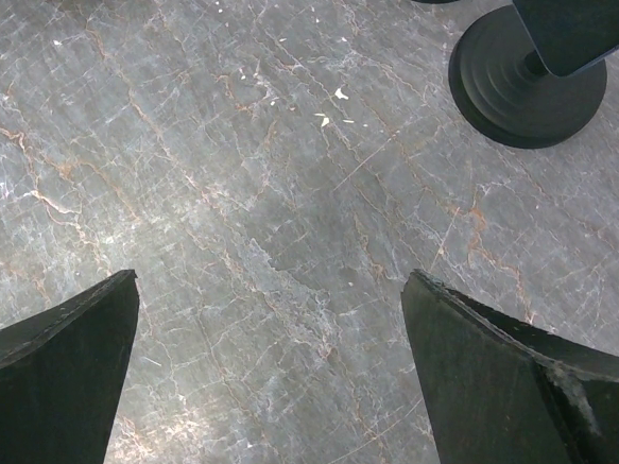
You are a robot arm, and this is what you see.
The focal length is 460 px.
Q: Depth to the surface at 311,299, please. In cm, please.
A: approximately 32.5 cm
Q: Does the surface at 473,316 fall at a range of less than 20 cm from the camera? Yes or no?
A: yes
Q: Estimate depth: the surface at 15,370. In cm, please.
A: approximately 7.4 cm
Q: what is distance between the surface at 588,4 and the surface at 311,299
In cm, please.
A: approximately 22.3 cm
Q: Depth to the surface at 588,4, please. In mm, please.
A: approximately 200 mm
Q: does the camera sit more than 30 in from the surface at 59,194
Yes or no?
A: no
